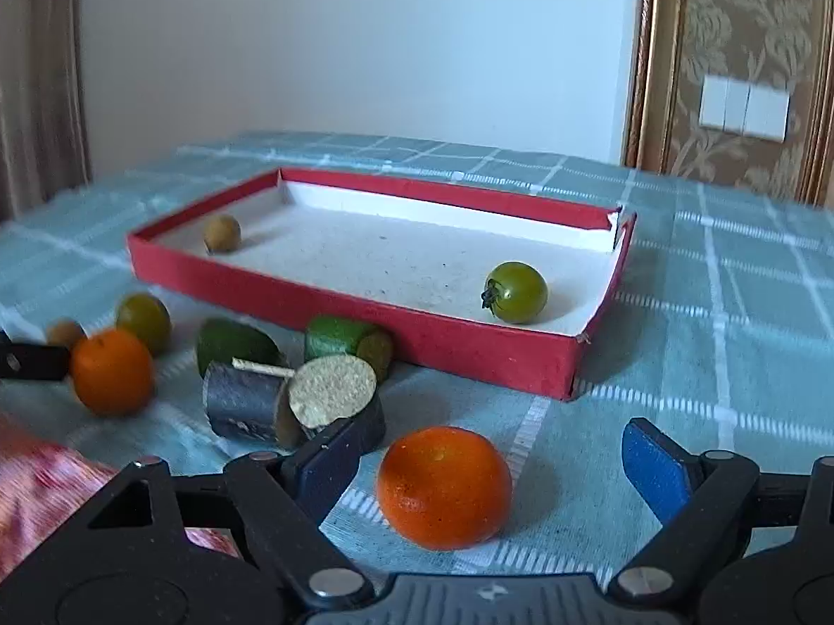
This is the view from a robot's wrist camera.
Q: To crop this photo so the tangerine at (444, 485) is cut out but the brown fruit at (221, 231) stays in, which side should be trimmed: left or right?
A: right
Q: Using a camera frame where z increases straight out from the lens, is the z value of the tangerine at (444, 485) larger than that of the green tomato at (514, 294)?
A: no
Q: Putting the green tomato at (514, 294) and the brown fruit at (221, 231) in a lunchbox without changing their sideways order in the image, on which side does the brown fruit at (221, 231) end up: right or left?
A: left
